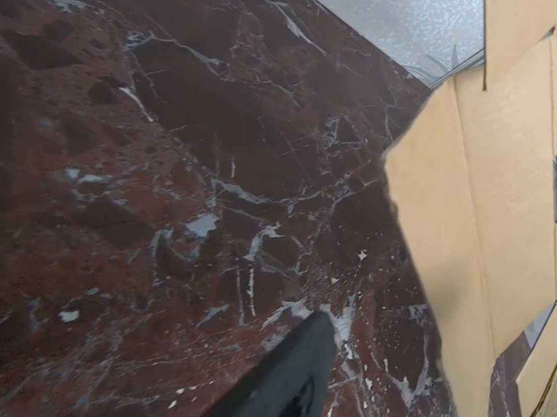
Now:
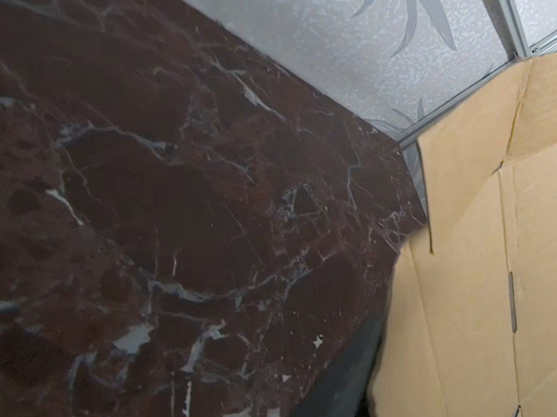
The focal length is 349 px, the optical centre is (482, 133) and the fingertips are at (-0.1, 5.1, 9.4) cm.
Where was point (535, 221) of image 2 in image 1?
out of view
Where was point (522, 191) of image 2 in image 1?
out of view
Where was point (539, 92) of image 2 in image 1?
out of view
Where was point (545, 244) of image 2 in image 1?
out of view
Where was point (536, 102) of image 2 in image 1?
out of view
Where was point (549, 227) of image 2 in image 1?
out of view
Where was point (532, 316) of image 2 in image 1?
out of view
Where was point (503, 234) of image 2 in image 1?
[550, 110]
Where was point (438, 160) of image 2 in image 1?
out of view
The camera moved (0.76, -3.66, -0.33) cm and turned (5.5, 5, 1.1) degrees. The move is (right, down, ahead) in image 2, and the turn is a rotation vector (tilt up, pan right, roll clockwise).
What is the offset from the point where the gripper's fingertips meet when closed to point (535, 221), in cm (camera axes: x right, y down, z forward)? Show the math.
Same point in image 1: out of view, so can't triangulate
Estimated depth ≈ 16.5 cm
Right of the camera ≈ 2.5 cm
Down from the camera ≈ 3.9 cm
Offset = (right, down, depth) - fingertips = (2.5, 3.9, 16.5) - (-0.1, 5.1, 9.4) = (2.6, -1.2, 7.1) cm
Is that point where the fingertips would close? no
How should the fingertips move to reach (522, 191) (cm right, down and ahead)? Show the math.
Same point in image 1: out of view, so can't triangulate
Estimated depth ≈ 15.3 cm
Right of the camera ≈ 1.8 cm
Down from the camera ≈ 2.4 cm
Offset = (right, down, depth) - fingertips = (1.8, 2.4, 15.3) - (-0.1, 5.1, 9.4) = (1.9, -2.7, 5.9) cm
Is that point where the fingertips would close? no
